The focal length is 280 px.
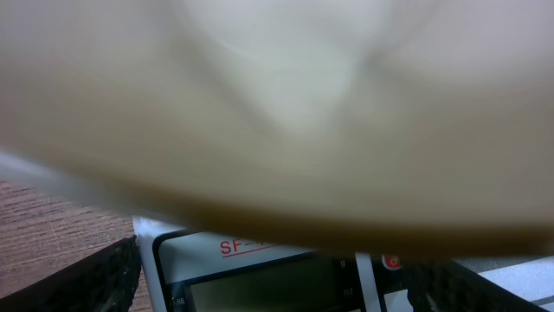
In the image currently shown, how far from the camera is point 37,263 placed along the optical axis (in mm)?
116

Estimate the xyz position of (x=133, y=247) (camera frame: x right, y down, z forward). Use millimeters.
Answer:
(-47, 30, 92)

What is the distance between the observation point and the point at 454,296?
2.88 inches

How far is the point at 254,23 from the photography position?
0.294 ft

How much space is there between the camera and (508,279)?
101 mm

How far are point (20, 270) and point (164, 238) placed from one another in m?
0.073

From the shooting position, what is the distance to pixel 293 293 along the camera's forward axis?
0.098m

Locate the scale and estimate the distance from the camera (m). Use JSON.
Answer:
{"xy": [260, 282], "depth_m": 0.097}

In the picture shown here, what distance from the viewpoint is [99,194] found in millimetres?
119

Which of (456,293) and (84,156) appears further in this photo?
(84,156)

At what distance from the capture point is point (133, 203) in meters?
0.119

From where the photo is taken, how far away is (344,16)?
0.089m

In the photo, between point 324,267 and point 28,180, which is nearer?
point 324,267

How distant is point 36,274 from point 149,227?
63 mm

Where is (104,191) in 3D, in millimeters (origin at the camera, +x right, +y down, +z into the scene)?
(-74, 15, 119)

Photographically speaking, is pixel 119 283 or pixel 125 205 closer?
pixel 119 283

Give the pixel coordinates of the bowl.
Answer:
(277,113)

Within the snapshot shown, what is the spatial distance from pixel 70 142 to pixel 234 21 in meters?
0.089

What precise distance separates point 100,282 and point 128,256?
0.045 feet
